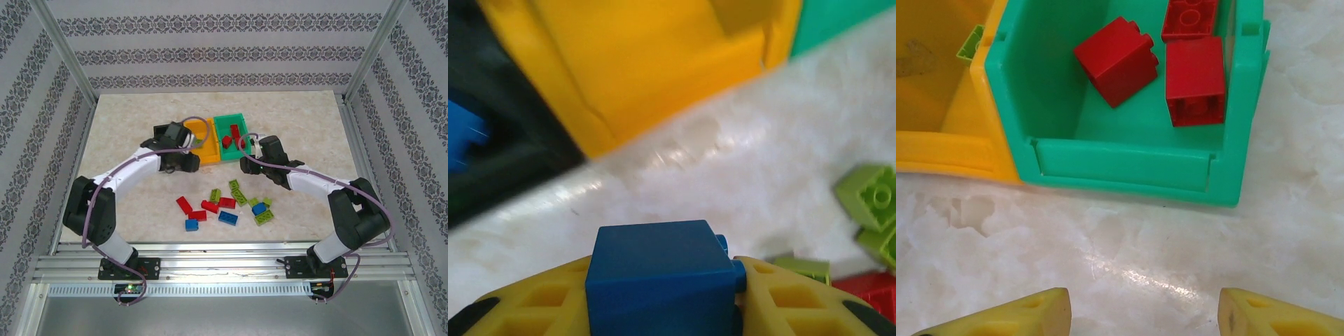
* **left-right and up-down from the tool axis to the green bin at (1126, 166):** Left: 8 mm / up: 16 mm.
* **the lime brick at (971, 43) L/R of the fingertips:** Left.
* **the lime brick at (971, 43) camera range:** 231 mm.
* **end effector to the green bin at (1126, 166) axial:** 73 mm.
